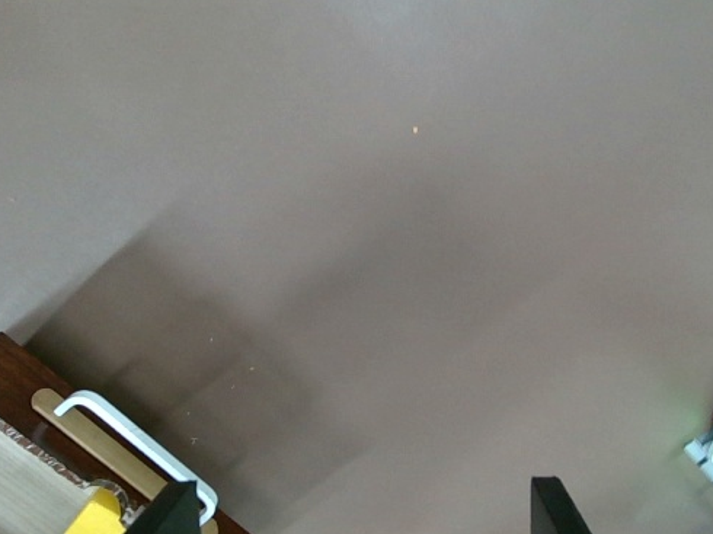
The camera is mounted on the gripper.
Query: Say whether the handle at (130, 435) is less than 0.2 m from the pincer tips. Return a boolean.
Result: false
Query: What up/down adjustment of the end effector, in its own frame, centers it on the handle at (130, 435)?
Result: 0.107 m down
